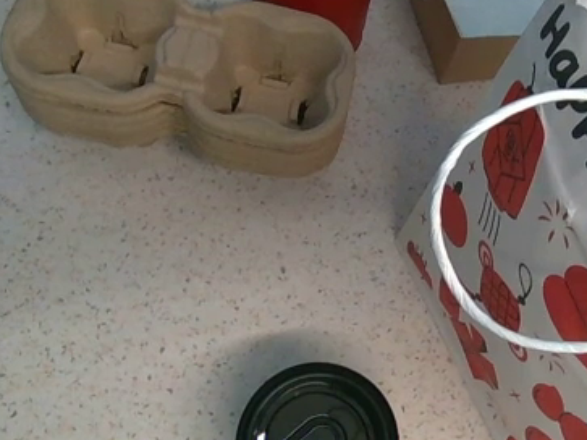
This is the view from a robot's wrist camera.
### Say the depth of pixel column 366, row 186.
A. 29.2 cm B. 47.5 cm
B

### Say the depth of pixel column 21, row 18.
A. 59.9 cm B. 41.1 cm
B

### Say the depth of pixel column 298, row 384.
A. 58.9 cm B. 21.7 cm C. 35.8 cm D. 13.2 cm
C

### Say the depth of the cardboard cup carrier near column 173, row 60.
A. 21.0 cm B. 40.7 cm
B

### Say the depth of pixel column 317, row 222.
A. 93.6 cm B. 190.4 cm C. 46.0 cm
C

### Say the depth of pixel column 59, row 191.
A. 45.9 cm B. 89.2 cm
A

